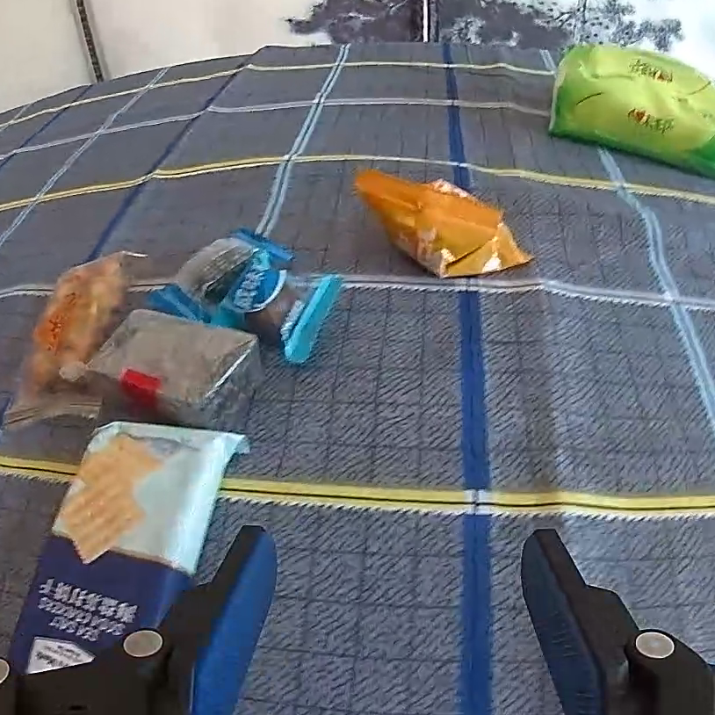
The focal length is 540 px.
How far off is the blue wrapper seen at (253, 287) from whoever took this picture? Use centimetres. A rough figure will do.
Roughly 21cm.
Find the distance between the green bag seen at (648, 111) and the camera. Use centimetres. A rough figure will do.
About 29cm.
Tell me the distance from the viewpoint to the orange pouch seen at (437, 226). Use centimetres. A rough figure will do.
That's 23cm.
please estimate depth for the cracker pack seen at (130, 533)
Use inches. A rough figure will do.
The depth is 6in.
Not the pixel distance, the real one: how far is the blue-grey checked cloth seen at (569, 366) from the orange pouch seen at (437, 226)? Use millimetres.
~82mm
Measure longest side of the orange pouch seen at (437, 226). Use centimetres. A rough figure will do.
It's 9cm long.
